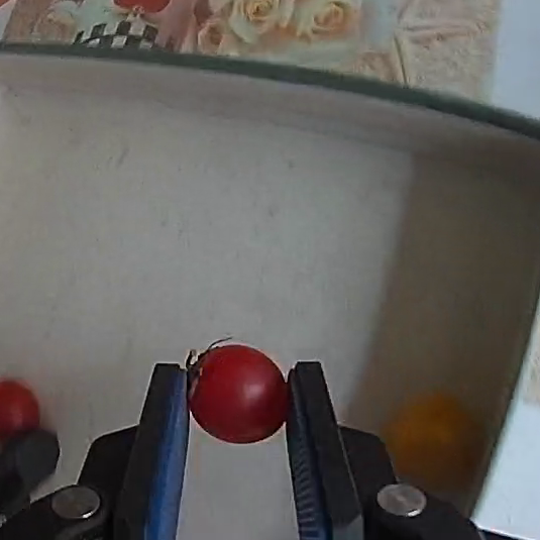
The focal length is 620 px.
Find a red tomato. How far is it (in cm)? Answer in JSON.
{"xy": [234, 385], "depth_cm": 11.7}
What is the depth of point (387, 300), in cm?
15.7
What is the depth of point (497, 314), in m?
0.144
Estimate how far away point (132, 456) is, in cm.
9.0
